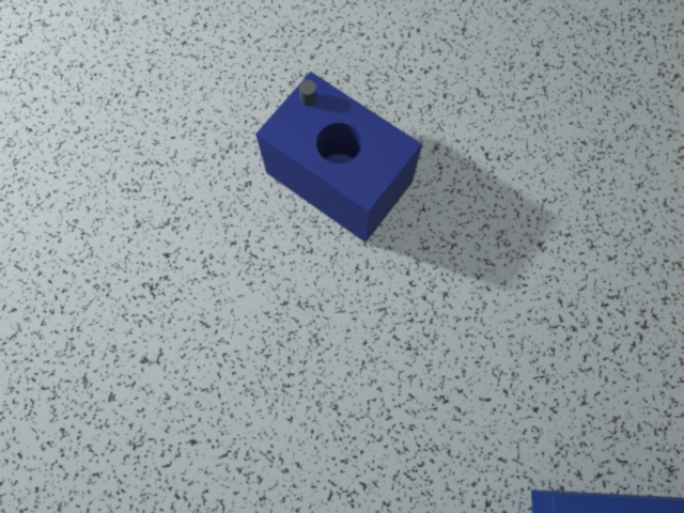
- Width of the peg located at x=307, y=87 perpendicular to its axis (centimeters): 0.9
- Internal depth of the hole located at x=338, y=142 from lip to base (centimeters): 3.6
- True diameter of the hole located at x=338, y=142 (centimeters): 2.4
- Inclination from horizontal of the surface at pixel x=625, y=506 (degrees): 1
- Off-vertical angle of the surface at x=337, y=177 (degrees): 90
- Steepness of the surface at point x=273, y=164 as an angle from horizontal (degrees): 90
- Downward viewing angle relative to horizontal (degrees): 73
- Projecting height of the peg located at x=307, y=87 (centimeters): 1.1
